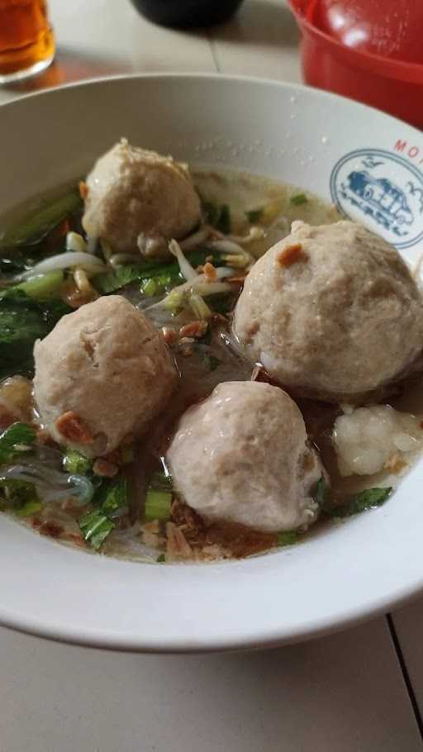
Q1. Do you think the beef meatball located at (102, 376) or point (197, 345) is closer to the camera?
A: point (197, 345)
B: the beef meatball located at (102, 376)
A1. B

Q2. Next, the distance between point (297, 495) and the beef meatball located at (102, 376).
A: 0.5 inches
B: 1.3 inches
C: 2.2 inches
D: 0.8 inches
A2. C

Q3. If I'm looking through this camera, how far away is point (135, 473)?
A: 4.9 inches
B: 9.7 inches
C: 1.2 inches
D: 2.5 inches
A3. B

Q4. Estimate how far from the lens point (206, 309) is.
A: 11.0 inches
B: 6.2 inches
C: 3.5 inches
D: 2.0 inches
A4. A

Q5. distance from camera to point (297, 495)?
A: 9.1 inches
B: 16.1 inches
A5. A

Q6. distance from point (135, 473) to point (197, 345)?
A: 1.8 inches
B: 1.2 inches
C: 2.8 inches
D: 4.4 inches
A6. A

